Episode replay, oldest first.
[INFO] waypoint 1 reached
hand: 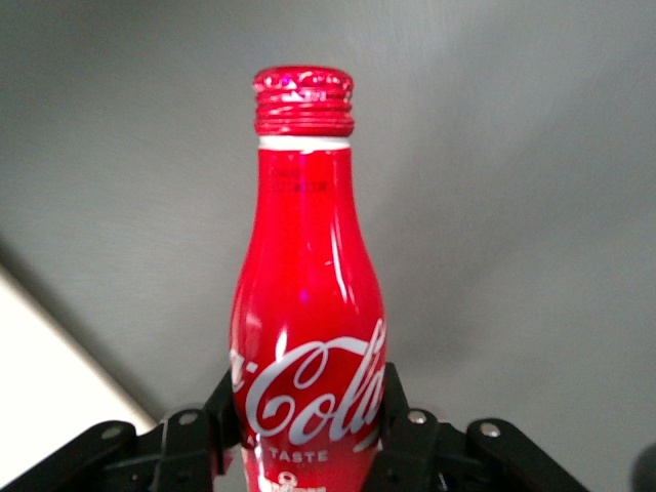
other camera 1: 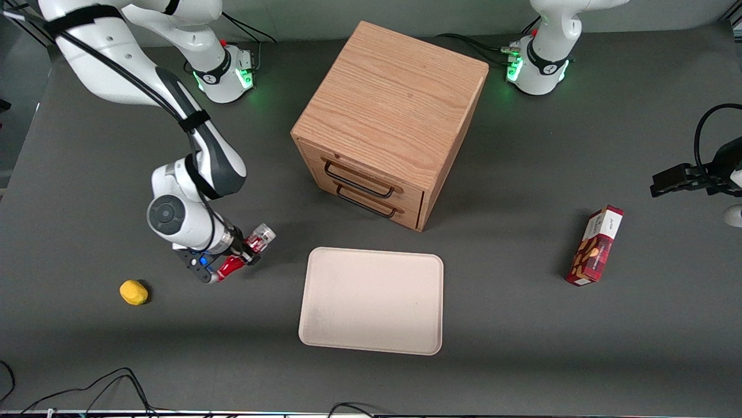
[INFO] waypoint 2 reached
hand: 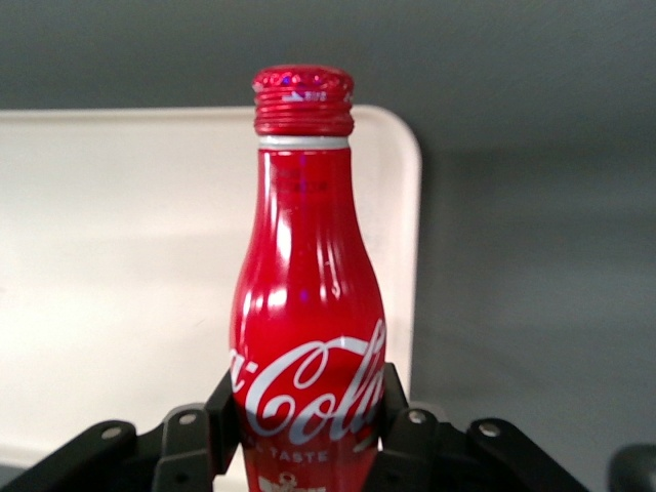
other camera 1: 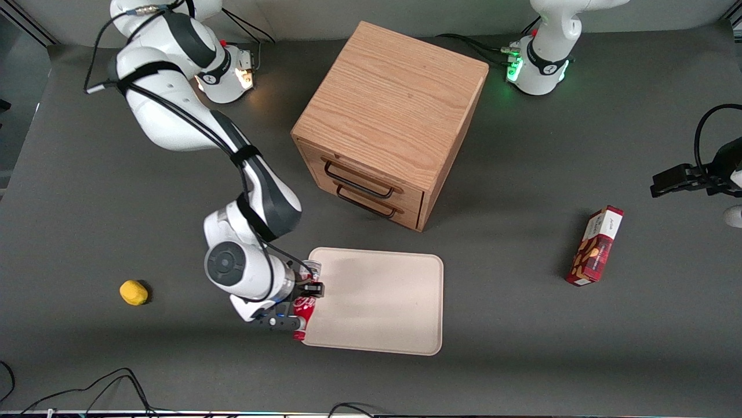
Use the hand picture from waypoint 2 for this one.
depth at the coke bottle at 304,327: 10.2 centimeters.
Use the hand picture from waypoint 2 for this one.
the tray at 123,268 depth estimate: 28.6 centimeters.
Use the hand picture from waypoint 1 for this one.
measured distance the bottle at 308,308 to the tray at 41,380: 25.8 centimeters.
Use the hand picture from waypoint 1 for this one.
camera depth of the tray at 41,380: 26.2 centimeters.
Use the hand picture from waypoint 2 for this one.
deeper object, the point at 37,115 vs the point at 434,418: The point at 37,115.
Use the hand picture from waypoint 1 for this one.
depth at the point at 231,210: 24.5 centimeters.
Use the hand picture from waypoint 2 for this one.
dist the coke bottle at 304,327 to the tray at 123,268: 23.5 centimeters.
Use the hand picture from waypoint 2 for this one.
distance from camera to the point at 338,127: 10.2 centimeters.
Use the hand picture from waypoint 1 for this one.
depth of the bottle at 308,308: 10.3 centimeters.
